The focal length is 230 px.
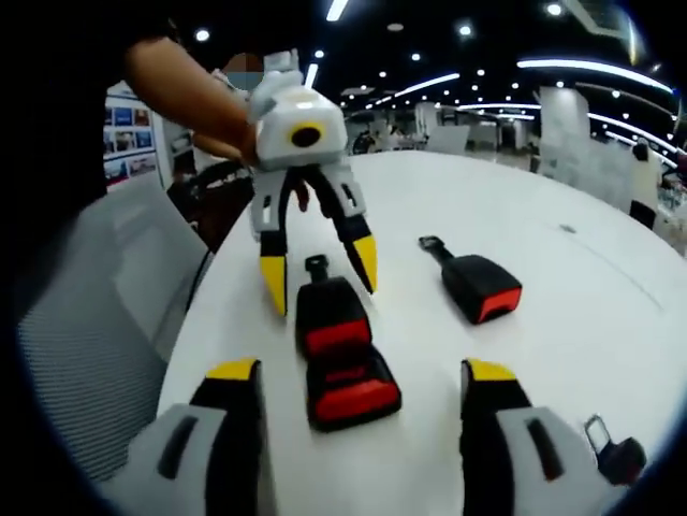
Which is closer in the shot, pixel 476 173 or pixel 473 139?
pixel 476 173

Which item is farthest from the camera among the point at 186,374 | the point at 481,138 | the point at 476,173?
the point at 481,138

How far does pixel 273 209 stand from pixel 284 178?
0.100ft

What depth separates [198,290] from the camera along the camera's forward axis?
25.7 centimetres

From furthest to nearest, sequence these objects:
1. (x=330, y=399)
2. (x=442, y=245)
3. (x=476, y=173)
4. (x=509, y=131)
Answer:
(x=509, y=131) → (x=476, y=173) → (x=442, y=245) → (x=330, y=399)

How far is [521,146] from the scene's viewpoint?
12.108 ft

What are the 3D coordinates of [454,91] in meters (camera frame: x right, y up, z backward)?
(2.666, 4.430, -4.151)

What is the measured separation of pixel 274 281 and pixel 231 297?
101 millimetres

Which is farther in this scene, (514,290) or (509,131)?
(509,131)

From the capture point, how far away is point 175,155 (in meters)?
1.56

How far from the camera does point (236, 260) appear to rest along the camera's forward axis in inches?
12.40

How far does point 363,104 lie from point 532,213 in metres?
6.36

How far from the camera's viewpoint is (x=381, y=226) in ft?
1.14

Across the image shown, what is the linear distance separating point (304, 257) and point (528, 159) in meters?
5.88

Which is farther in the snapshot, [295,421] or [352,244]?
[352,244]

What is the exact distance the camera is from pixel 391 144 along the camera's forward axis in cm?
527.7

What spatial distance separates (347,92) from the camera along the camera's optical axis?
15.806 ft

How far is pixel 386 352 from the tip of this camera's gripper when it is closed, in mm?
36

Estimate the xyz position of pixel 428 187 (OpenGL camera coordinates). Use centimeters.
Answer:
(19.6, 19.2, -52.9)

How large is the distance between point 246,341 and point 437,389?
157 mm

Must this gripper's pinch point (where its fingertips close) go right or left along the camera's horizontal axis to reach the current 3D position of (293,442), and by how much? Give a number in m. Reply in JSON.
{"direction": "left", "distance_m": 0.038}

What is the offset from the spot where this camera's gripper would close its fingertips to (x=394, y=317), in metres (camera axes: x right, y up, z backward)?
(0.032, 0.017, -0.057)

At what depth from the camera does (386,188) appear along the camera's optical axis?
0.56m

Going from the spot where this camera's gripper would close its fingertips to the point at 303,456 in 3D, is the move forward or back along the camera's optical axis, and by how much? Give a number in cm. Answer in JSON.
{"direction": "back", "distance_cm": 3.3}

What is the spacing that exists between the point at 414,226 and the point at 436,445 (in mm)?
295

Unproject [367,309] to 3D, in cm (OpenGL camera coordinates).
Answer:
(1.4, -4.0, -19.6)

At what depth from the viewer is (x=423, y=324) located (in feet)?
0.56
